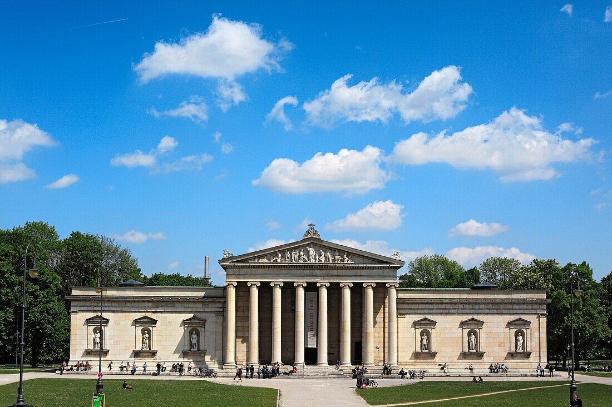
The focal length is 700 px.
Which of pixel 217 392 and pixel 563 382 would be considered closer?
pixel 217 392

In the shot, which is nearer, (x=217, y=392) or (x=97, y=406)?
(x=97, y=406)

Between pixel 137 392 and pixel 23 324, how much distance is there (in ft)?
67.3

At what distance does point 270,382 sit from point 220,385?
6918mm

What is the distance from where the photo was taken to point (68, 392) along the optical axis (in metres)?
56.4

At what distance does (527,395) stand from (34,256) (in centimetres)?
4062

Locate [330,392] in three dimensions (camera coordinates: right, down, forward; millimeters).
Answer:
(2169, 16599, 61344)

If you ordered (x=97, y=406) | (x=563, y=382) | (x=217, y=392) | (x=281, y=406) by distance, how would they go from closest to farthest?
(x=97, y=406)
(x=281, y=406)
(x=217, y=392)
(x=563, y=382)

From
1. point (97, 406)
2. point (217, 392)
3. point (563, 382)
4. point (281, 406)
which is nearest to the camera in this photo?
point (97, 406)

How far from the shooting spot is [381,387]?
224 ft

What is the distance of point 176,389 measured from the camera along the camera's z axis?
6197 cm

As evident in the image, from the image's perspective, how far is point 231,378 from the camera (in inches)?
3140

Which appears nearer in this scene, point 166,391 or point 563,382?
point 166,391

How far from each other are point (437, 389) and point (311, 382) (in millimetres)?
14008

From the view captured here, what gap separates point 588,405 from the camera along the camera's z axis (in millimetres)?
49719

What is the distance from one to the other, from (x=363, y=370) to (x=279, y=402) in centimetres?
2849

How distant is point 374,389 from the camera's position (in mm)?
65500

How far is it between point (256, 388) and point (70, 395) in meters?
17.2

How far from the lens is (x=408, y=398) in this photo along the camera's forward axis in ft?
183

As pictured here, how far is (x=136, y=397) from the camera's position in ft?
178

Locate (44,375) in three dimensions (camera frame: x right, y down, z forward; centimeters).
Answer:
(-2879, 1894, 7700)

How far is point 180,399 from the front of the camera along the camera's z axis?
174 feet

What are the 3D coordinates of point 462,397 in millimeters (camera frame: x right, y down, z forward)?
(12685, 15805, 56906)
